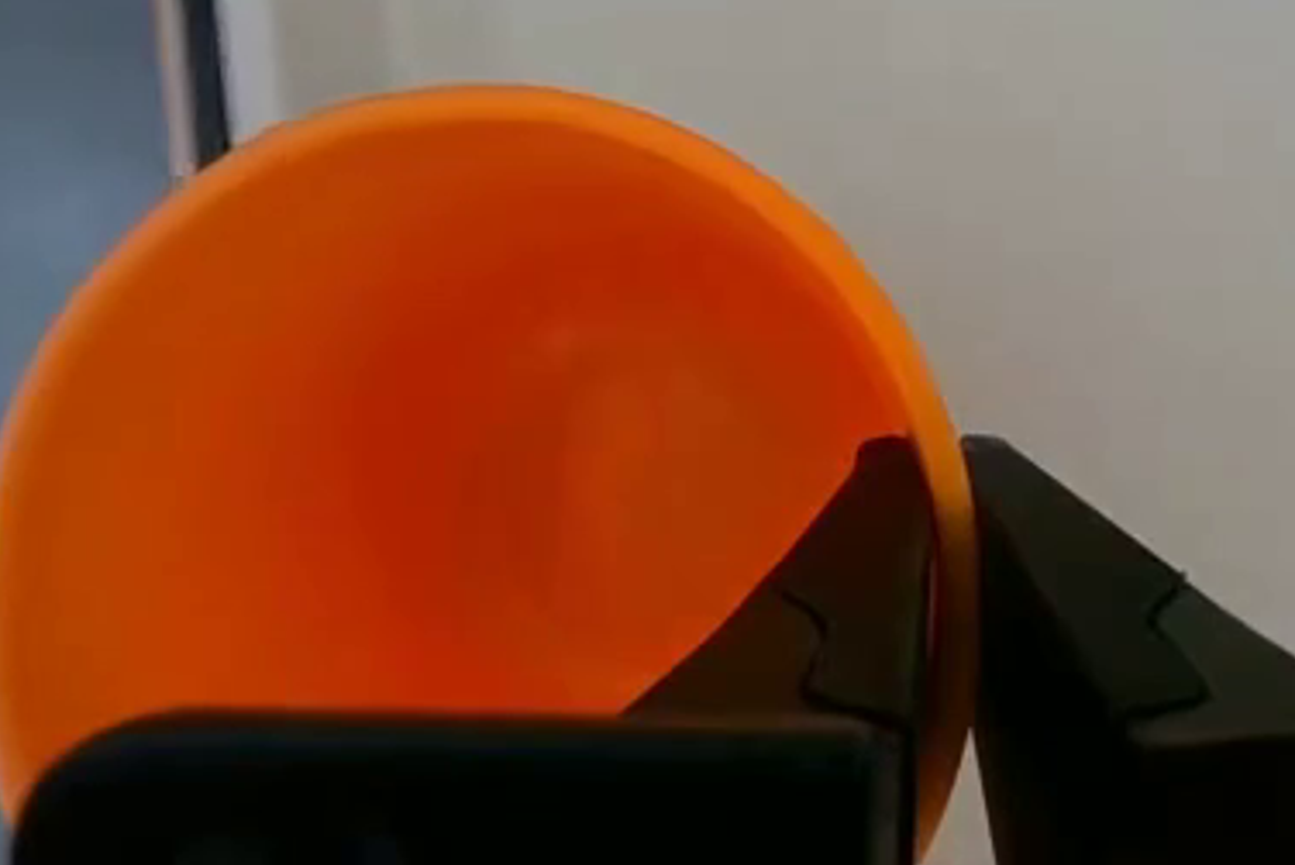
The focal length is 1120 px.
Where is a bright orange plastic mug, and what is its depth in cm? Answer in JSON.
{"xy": [463, 384], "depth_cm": 13.3}
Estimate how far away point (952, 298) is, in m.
0.182
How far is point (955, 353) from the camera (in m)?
0.181
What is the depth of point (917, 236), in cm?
18.4
